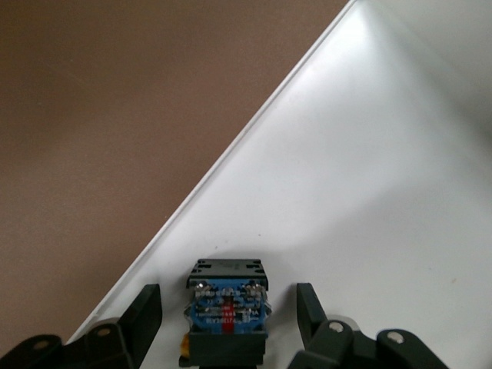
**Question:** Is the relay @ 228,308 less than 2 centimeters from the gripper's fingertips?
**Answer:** no

